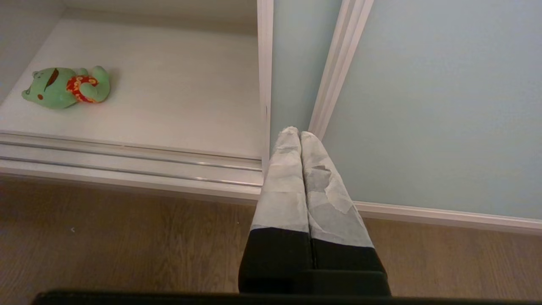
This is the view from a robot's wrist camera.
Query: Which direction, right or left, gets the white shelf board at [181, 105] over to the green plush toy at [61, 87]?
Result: left
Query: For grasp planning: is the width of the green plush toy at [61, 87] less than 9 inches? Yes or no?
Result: yes
